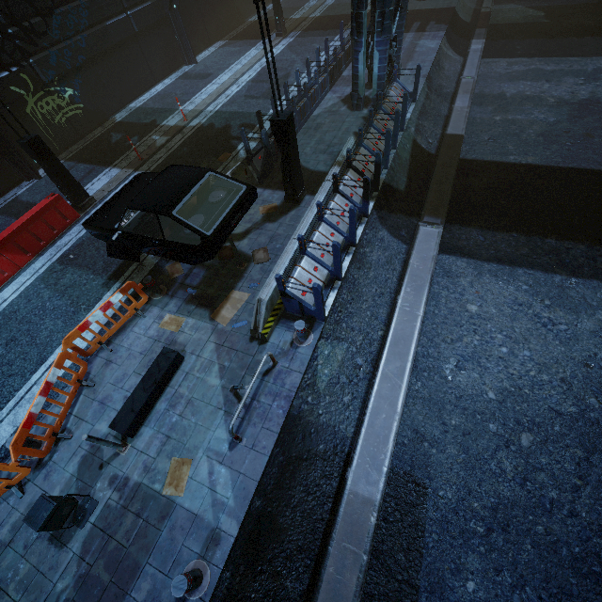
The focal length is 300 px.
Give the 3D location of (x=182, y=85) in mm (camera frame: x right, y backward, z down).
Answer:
(-6618, -16875, -12103)

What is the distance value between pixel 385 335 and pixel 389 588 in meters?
4.70

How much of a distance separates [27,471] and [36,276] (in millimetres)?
6110

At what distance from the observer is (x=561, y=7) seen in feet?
61.5

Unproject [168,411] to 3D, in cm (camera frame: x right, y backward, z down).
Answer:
(-272, -619, 227)

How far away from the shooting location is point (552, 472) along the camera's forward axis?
5633mm

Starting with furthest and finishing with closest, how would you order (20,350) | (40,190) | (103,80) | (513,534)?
1. (103,80)
2. (40,190)
3. (20,350)
4. (513,534)

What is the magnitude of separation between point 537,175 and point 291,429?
11.6m

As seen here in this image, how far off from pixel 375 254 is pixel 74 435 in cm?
834

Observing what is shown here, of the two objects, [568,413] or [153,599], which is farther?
[568,413]

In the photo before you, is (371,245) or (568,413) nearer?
(568,413)

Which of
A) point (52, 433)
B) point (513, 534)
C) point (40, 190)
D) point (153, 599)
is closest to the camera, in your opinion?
point (153, 599)

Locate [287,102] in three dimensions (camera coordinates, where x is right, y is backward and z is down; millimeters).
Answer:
(-566, -12492, -8218)

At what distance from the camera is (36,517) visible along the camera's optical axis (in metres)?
4.50

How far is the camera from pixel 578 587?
4.76 metres

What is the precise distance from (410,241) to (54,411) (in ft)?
33.2

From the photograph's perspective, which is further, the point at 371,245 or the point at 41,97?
the point at 41,97

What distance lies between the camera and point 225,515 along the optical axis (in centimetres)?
502

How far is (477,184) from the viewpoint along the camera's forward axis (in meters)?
10.5

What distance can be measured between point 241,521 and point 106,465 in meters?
2.89

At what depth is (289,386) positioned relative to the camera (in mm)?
6148

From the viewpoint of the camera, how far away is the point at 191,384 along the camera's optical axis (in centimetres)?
646

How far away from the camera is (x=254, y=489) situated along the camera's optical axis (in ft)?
17.0
